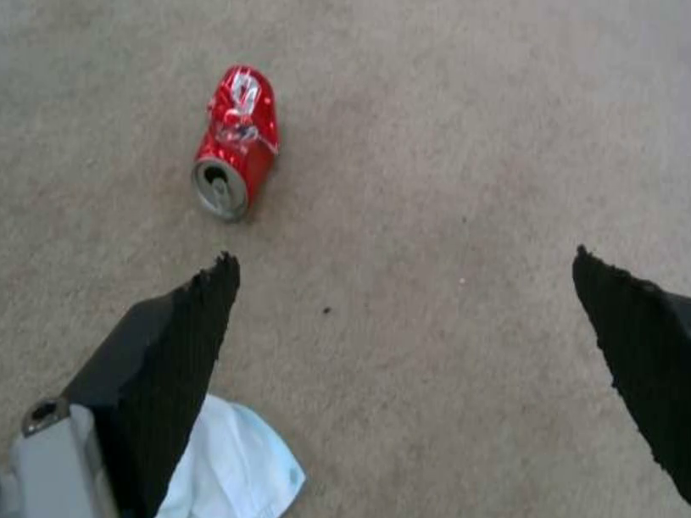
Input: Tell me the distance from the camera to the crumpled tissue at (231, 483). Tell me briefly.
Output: 0.272 meters from the camera.
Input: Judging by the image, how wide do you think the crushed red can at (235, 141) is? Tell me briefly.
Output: Just about 0.074 meters.
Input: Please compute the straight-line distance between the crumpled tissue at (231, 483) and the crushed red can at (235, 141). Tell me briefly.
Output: ~0.236 meters
